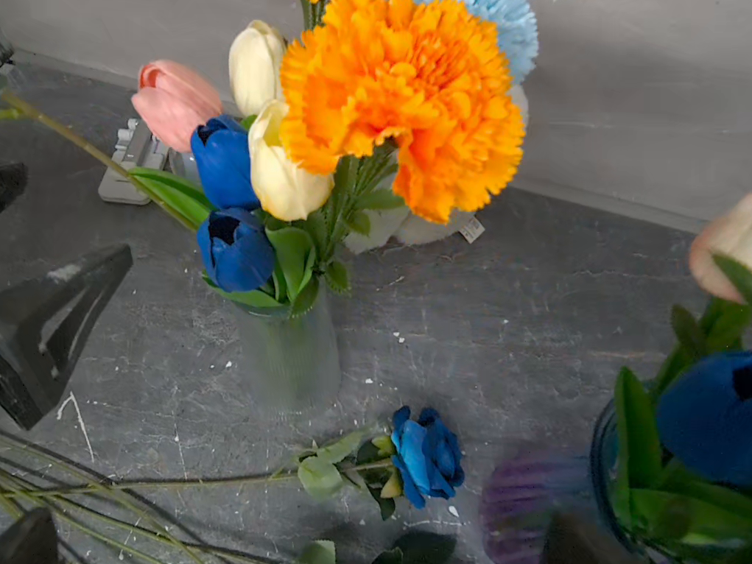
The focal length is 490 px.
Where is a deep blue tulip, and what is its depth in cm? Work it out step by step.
Position in the image: (728, 411)
Edge pixels: (715, 481), (741, 352)
Size in pixels = sqrt((741 - 715)**2 + (481 - 352)**2) = 132 px
Actual size ~ 4.3 cm
Depth = focal length * actual size / size in pixels = 490 * 4.3 / 132 = 16.0 cm
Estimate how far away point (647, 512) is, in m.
0.20
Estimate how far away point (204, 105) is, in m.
0.22
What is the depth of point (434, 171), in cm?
14.3
